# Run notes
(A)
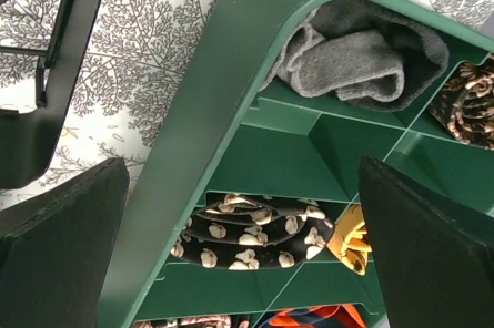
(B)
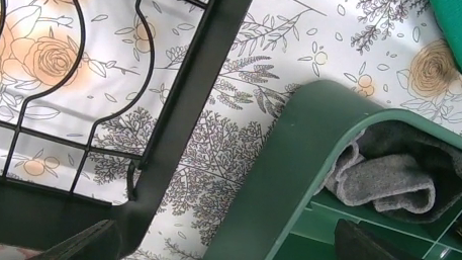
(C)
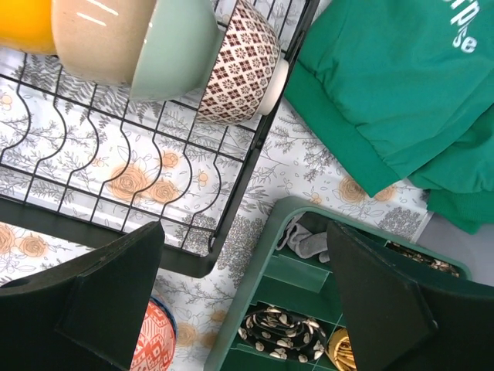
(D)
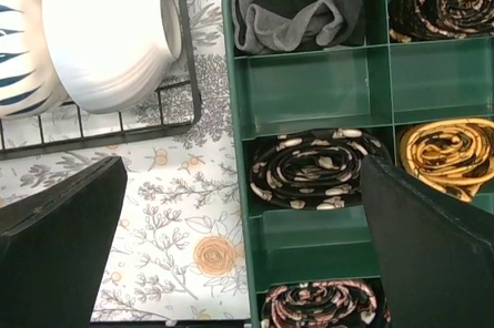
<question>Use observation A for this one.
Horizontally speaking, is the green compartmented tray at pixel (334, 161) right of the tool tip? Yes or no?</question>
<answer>Yes.</answer>
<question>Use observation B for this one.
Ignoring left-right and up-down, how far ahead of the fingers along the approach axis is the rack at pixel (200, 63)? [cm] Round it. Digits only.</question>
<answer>9</answer>
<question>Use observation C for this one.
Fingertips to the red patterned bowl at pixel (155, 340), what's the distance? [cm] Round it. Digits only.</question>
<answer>25</answer>
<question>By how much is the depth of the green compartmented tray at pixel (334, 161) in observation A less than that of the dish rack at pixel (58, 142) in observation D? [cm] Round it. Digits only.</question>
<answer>9</answer>
